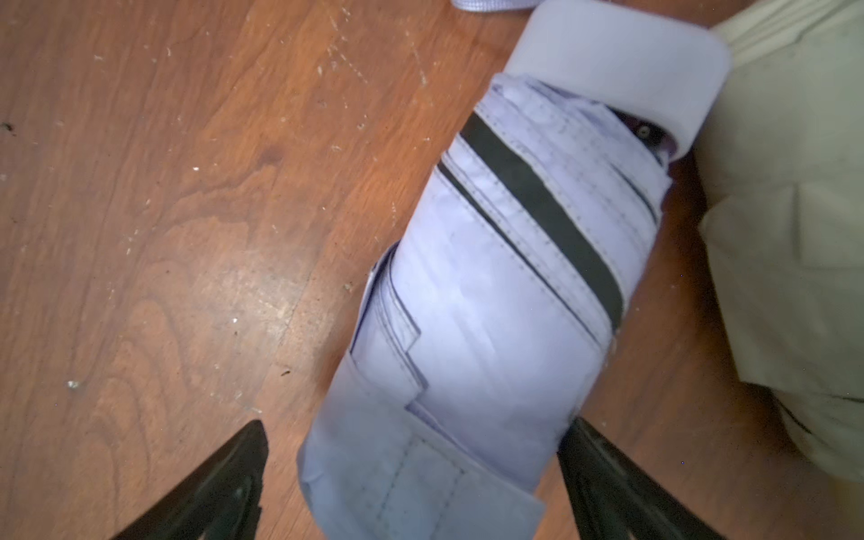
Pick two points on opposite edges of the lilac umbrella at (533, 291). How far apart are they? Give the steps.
Physical span ≈ 5.8 cm
Edges: (403, 236), (617, 327)
Span in the image = √((617 - 403)² + (327 - 236)²) = 233 px
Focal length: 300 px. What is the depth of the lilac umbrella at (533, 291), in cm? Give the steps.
Depth = focal length · physical span / span in the image = 300 · 5.8 / 233 = 7.5 cm
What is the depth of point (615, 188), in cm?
7.2
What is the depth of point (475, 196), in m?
0.075
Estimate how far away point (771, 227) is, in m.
0.079
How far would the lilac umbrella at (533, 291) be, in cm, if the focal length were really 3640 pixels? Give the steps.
Depth = focal length · physical span / span in the image = 3640 · 5.8 / 233 = 90.6 cm
